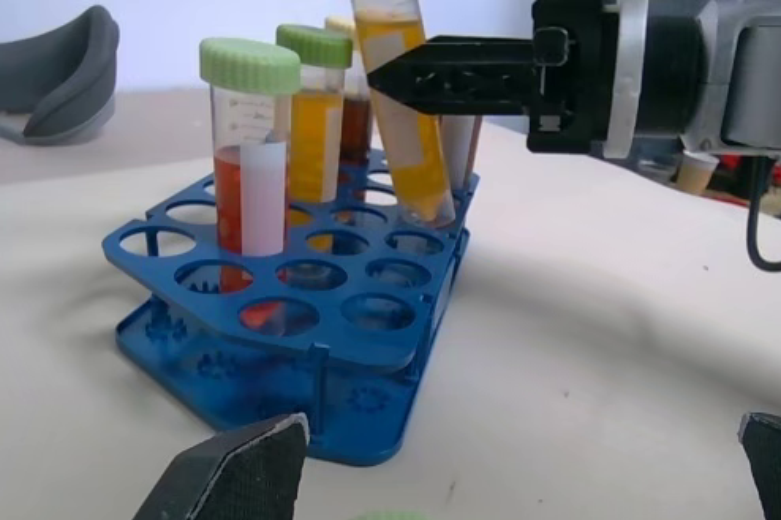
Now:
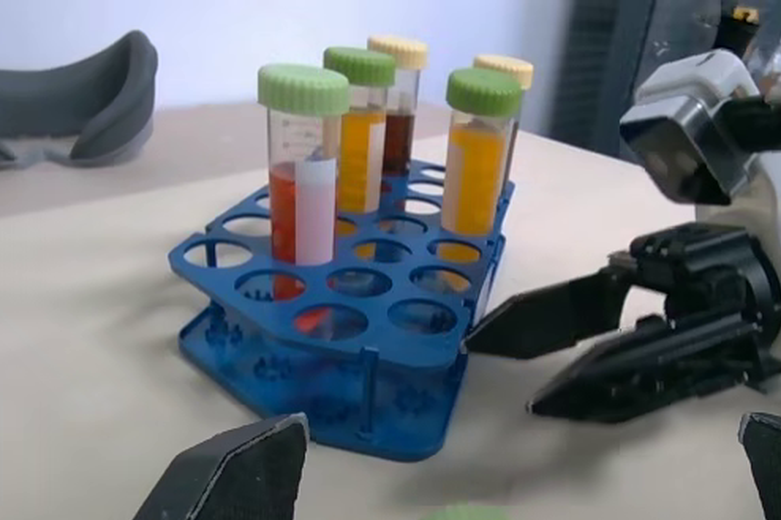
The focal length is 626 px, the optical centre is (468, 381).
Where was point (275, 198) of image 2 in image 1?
[220, 183]
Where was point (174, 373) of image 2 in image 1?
[110, 370]
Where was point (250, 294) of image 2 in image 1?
[196, 286]
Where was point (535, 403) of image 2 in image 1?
moved
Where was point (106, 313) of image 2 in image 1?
[43, 301]
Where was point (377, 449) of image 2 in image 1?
[319, 452]
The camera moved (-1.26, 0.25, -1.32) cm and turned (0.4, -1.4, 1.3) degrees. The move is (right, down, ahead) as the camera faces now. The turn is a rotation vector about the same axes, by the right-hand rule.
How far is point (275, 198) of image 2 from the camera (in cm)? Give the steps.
In image 1: (220, 183)
Lens distortion: small
Without the rotation = (220, 183) rotated by (-0.4, 1.4, -1.3) degrees = (234, 195)
Shift in x = 234 - 275 = -41 px
Pixels from centre = 234 - 468 = -234 px
Depth = (focal length * move right - pixels from centre * move ahead) / shift = (626 * (-1.26) - (-234) * (-1.32)) / (-41) = (-788.76 - 308.88) / (-41) = -1097.64 / (-41) = 26.8 cm
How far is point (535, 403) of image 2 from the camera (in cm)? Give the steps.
In image 1: it moved, so can't triangulate
Depth ≈ 22.3 cm
